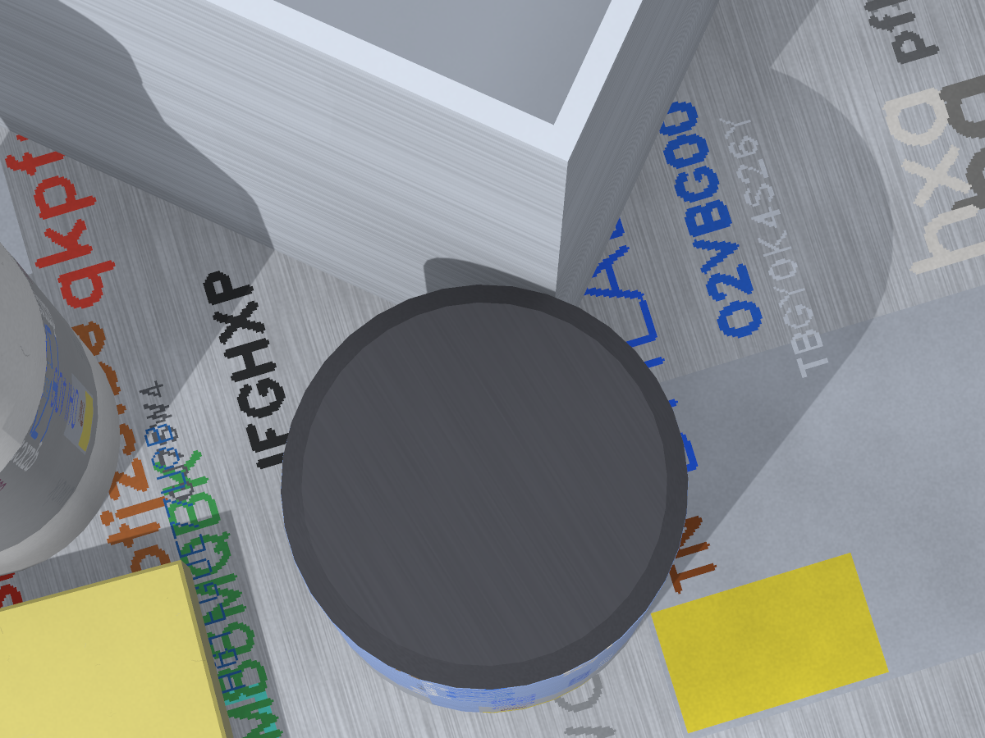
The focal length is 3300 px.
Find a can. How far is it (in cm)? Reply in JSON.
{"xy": [484, 495], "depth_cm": 59.4}
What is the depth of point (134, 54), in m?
0.56
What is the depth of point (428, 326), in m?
0.60
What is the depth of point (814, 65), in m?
0.72
